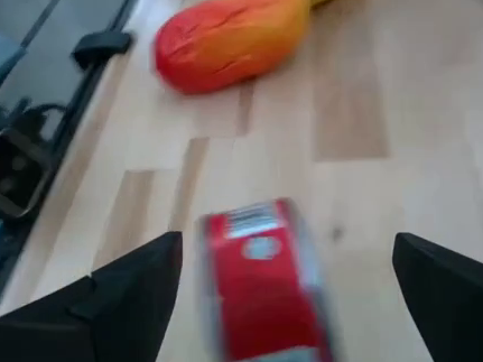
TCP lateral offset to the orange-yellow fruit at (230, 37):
2.7 centimetres left.
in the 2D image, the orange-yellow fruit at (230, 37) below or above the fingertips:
Above.
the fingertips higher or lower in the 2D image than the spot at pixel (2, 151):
Lower.
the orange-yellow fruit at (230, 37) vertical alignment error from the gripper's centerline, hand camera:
6.2 centimetres up.
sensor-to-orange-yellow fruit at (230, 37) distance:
24.8 centimetres.
